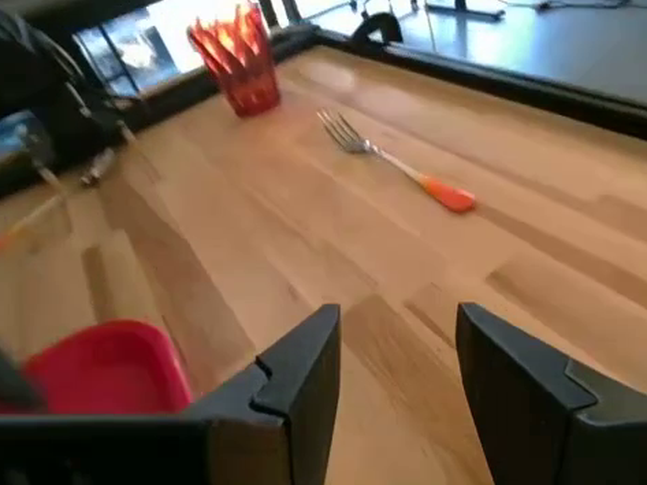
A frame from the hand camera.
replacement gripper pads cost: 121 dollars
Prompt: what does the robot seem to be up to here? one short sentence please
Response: it looks like it's getting ready to pick up a fork from the wooden table.

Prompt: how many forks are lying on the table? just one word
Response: one

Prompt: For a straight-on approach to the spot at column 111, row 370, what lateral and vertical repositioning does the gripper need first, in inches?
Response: 7.0 inches to the left; 4.9 inches down

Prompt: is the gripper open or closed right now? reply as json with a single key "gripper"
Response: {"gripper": "open"}

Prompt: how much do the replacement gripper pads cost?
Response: 121 dollars

